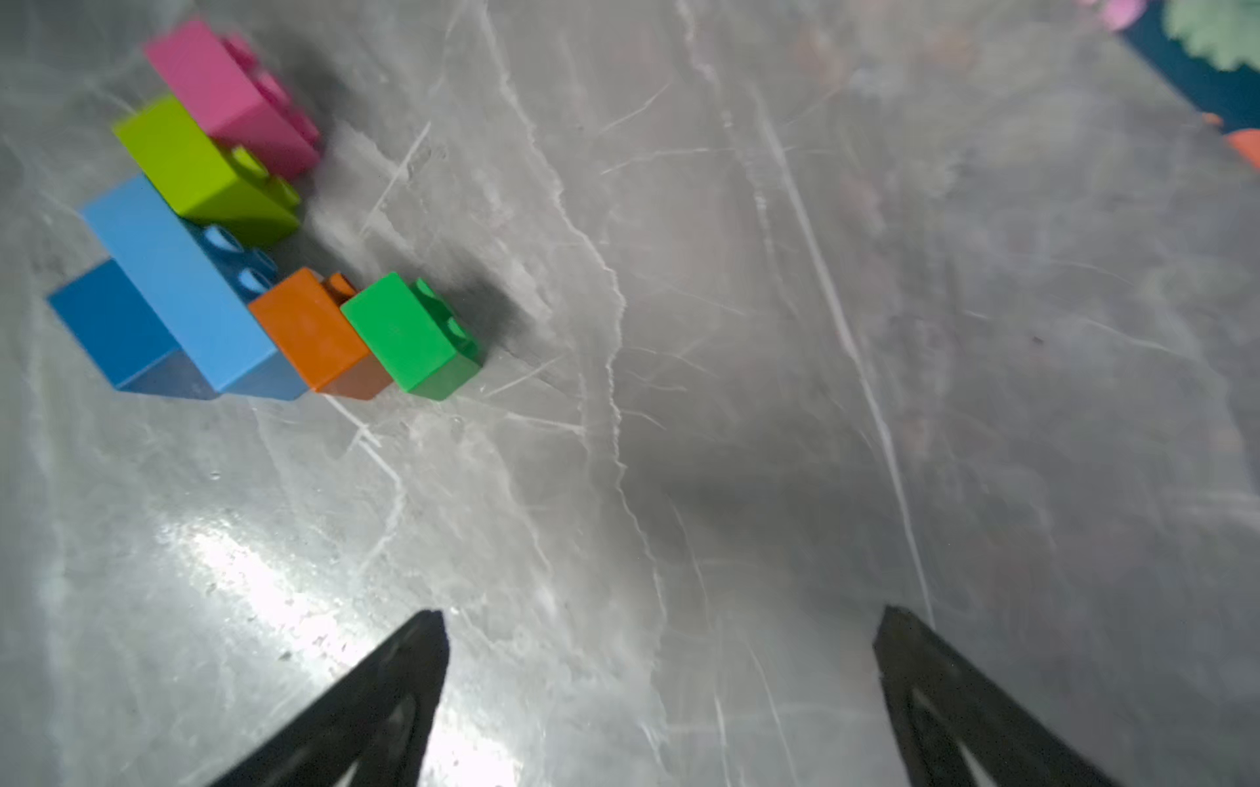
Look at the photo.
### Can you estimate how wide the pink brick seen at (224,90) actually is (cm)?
About 2.7 cm

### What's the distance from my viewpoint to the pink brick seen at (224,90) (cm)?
About 13.6 cm

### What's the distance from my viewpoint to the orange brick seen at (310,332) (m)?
About 0.132 m

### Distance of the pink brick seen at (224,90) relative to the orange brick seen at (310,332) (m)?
About 0.077 m

